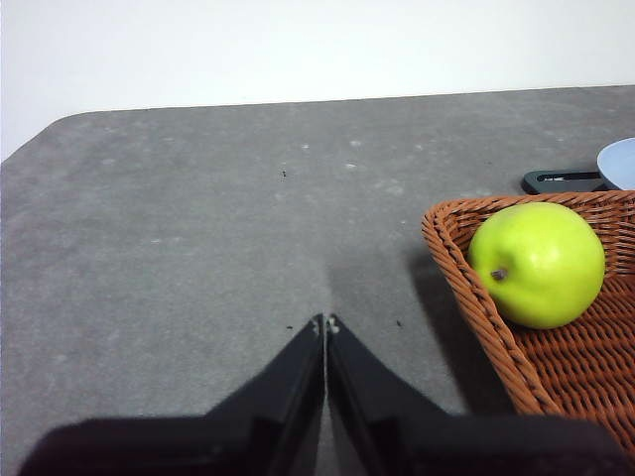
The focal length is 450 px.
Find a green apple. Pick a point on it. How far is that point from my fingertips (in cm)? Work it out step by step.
Where the fingertips would meet: at (324, 329), depth ~ 13.3 cm
Green apple: at (536, 264), depth ~ 23.6 cm
Ahead = object depth - fingertip depth = 23.6 - 13.3 = 10.3 cm
Right of the fingertips ~ 11.0 cm
Down from the fingertips ~ -1.4 cm
Distance = sqrt(ahead**2 + right**2 + down**2) = sqrt(10.3**2 + 11.0**2 + (-1.4)**2) = 15.1 cm
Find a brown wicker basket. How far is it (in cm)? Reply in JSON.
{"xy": [566, 368], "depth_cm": 25.2}
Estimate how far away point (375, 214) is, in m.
0.43
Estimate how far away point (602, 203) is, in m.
0.31
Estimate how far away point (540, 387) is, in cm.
18.0
